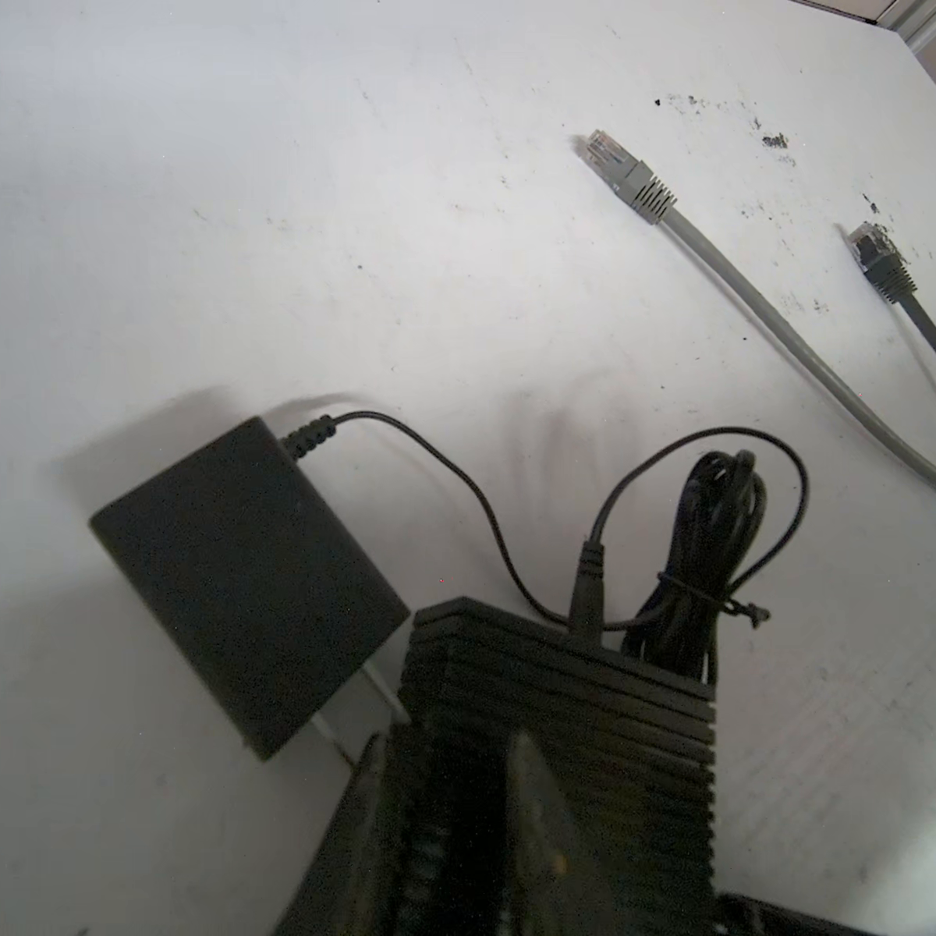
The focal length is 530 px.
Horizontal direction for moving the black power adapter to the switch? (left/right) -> right
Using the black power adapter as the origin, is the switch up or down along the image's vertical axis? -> down
